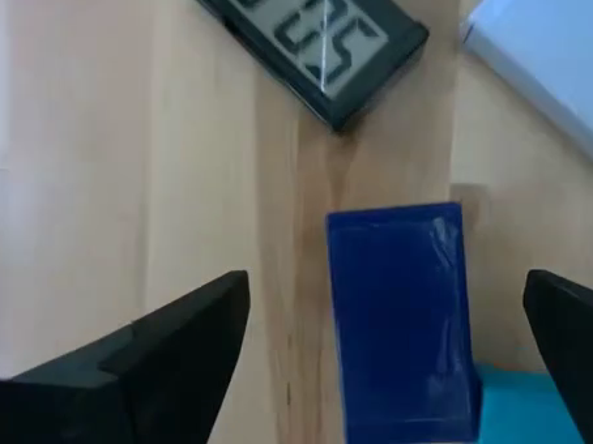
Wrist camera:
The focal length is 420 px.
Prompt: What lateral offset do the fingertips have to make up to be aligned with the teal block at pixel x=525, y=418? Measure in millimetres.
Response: Right 34 mm

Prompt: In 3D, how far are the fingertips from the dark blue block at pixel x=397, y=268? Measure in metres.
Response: About 0.012 m

